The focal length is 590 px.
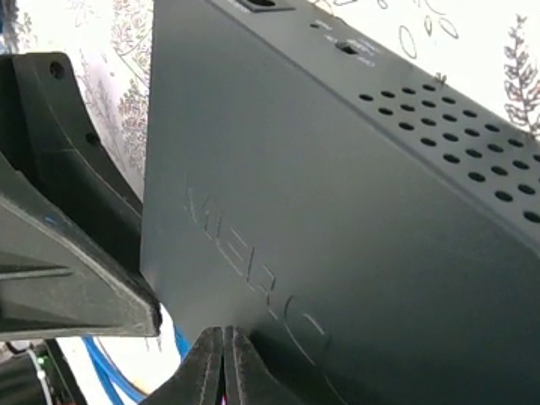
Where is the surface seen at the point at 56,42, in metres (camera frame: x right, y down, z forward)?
(-0.112, -0.083, 0.311)

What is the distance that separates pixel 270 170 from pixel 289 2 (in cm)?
4.1

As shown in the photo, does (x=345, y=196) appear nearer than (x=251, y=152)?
Yes

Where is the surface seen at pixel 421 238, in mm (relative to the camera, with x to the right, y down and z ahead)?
(22, 6, 89)

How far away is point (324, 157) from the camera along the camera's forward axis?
0.105 m

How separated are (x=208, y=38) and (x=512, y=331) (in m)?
0.086

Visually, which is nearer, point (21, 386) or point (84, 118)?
point (84, 118)

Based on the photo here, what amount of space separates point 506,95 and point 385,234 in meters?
0.032

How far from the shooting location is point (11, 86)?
231 millimetres

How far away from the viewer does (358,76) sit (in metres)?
0.108

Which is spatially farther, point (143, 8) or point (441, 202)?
point (143, 8)

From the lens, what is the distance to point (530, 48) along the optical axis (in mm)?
99

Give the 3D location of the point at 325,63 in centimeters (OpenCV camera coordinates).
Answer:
(1.0, -2.5, 11.0)

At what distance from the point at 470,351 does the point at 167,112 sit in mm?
100

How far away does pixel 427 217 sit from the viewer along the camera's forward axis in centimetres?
8.8

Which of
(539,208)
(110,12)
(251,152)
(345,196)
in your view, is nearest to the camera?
(539,208)

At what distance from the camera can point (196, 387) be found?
0.324 feet

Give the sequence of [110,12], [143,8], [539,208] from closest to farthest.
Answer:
[539,208], [143,8], [110,12]

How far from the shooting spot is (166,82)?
0.152 m

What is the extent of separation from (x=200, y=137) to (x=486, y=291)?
0.266 feet

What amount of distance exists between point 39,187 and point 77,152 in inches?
0.90

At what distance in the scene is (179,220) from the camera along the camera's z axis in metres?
0.163

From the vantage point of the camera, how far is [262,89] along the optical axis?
0.117m
